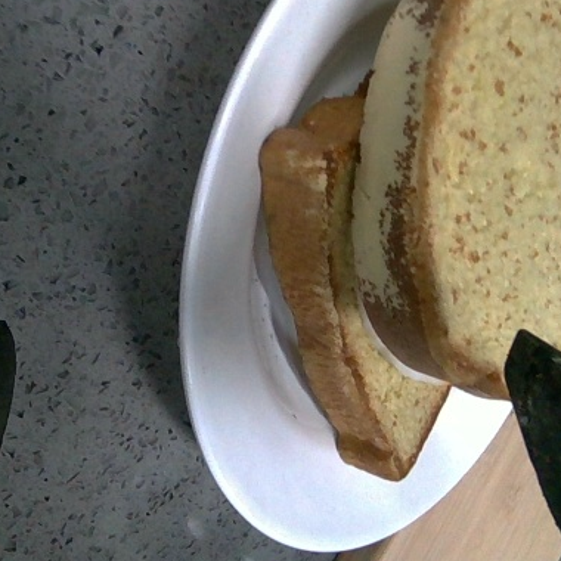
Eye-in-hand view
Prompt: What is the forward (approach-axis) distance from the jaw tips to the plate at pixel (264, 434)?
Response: Measured along the approach axis, the fingertips are short of the plate at pixel (264, 434) by 2.4 cm.

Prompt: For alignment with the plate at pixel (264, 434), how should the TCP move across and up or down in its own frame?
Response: To line the gripper up with the plate at pixel (264, 434) in its own frame, it should move 0.5 cm right and 4.9 cm down.

